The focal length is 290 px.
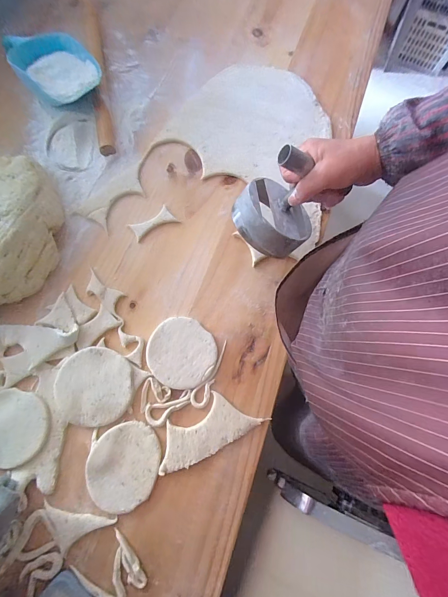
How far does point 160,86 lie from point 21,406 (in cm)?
65.0

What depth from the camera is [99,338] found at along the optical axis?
1.528 ft

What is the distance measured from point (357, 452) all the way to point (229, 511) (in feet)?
0.972

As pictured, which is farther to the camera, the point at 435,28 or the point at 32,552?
the point at 435,28

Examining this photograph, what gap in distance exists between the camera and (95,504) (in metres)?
0.408

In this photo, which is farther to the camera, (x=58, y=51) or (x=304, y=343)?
(x=58, y=51)

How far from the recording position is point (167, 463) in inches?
16.54

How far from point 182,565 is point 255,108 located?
2.572ft

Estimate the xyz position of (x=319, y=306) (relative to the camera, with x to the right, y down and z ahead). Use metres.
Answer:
(0.112, 0.009, 0.342)

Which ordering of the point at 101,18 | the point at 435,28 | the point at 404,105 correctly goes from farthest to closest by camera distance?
the point at 435,28 → the point at 101,18 → the point at 404,105

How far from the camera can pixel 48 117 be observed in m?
0.574

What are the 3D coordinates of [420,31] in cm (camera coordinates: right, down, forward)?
(116.2, -157.5, 173.9)

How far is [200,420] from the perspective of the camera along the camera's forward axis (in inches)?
17.30

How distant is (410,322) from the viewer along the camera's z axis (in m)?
0.190

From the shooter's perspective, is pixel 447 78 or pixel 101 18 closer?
pixel 101 18

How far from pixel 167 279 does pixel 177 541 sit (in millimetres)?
382

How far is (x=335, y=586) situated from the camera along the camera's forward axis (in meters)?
0.464

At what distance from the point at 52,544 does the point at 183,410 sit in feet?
0.775

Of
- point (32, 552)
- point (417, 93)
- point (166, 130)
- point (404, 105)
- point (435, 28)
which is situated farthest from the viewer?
point (417, 93)

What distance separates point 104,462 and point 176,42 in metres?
0.843

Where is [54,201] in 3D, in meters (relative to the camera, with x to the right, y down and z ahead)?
(-0.294, -0.168, 0.511)

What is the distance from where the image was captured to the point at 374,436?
184mm

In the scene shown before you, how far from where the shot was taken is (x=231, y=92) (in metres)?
0.609
